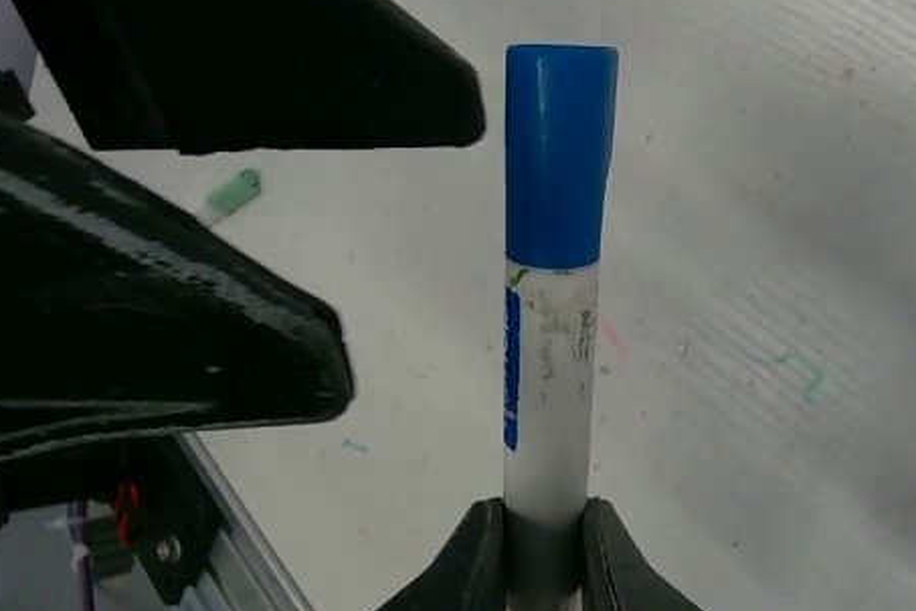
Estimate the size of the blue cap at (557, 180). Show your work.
Real span ~ 3.1 cm
Edge pixels: (554, 268), (563, 48)
Apparent span = sqrt((563 - 554)**2 + (268 - 48)**2) = 220 px
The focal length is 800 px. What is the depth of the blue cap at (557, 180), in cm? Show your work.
Depth = focal length * real span / apparent span = 800 * 3.1 / 220 = 11.3 cm
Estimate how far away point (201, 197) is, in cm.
40.3
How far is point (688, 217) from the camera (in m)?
0.24
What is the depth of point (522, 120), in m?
0.11
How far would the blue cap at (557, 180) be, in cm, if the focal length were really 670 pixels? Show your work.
Depth = focal length * real span / apparent span = 670 * 3.1 / 220 = 9.4 cm
